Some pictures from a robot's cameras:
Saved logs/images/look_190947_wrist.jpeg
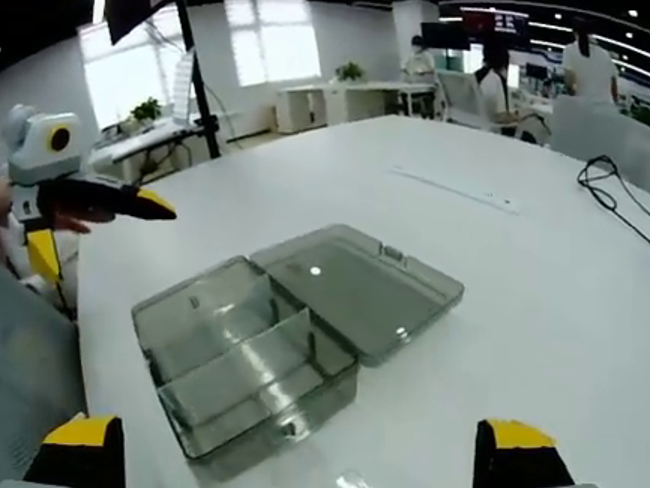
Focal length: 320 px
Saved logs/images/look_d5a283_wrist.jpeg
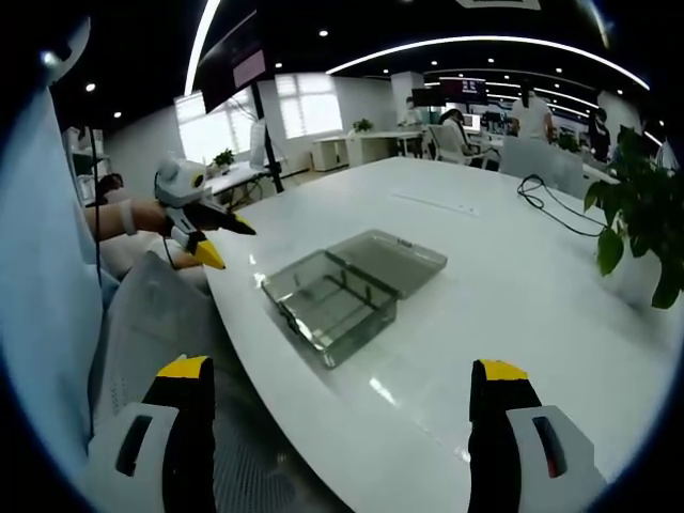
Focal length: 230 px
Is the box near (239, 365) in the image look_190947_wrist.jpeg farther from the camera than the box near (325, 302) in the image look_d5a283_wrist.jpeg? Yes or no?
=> no
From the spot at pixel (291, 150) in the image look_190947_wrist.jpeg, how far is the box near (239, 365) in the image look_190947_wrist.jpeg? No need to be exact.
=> 0.7 meters
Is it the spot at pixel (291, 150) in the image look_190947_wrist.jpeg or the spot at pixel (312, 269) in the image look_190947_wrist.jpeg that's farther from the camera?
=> the spot at pixel (291, 150) in the image look_190947_wrist.jpeg
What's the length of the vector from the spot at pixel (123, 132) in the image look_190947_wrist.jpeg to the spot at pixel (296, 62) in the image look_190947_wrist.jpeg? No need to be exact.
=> 3.2 meters
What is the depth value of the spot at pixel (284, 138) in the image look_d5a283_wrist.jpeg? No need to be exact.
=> 4.3 meters
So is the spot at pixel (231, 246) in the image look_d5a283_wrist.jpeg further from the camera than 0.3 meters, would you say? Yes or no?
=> yes
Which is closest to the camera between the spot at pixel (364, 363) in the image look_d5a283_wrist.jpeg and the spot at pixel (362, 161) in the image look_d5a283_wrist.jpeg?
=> the spot at pixel (364, 363) in the image look_d5a283_wrist.jpeg
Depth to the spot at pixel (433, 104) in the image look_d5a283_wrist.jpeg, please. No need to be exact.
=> 2.7 meters
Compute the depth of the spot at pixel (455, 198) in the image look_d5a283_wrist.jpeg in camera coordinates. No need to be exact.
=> 0.6 meters
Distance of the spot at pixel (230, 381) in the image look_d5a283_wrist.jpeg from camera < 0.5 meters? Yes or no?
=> yes
